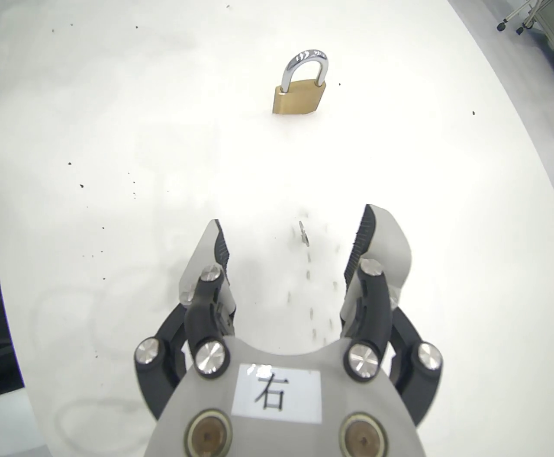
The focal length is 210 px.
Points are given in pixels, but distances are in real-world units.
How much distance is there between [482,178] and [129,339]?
14.14 inches

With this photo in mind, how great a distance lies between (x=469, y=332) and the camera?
17.5 centimetres

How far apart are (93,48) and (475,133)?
16.64 inches

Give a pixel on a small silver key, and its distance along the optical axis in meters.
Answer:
(304, 234), 0.174 meters

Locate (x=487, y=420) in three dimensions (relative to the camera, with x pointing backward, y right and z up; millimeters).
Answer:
(-159, 186, -189)

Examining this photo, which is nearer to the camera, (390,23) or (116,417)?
(116,417)

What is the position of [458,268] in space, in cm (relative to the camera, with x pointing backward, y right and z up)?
(-18.7, 16.2, -5.1)

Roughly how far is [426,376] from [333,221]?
0.13 m

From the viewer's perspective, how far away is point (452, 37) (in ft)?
0.87

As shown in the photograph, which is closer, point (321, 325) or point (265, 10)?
point (321, 325)

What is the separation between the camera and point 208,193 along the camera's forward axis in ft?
0.56

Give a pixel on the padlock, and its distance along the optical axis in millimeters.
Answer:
(298, 97), 178 millimeters

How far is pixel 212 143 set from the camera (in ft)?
0.59

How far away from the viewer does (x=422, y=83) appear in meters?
0.23

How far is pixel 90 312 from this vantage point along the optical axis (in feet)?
0.46

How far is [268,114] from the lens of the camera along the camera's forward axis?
0.20 meters

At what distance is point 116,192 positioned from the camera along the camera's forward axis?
0.16 meters

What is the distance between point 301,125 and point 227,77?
0.09m

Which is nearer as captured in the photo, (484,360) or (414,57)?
(484,360)
